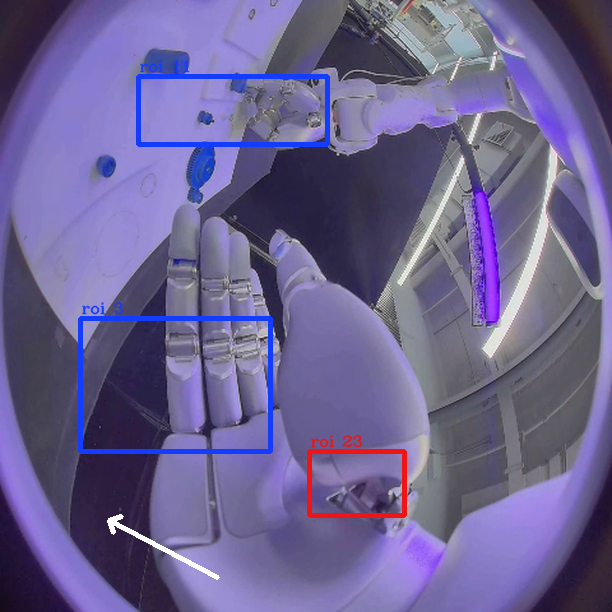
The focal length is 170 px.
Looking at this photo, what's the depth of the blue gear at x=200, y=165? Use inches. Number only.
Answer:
7.7
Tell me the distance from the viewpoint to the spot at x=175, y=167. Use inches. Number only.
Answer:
6.5
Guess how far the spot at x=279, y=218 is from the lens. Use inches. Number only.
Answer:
42.5
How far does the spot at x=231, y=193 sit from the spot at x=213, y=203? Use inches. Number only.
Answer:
3.6
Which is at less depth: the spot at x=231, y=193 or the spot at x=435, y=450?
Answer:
spot at x=231, y=193
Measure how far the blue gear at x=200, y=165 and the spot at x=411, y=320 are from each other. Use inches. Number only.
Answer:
112.2
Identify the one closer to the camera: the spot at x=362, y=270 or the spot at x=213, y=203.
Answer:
spot at x=213, y=203
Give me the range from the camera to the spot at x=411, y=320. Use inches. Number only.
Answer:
92.0
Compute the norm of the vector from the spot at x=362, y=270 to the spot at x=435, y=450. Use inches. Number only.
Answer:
75.4
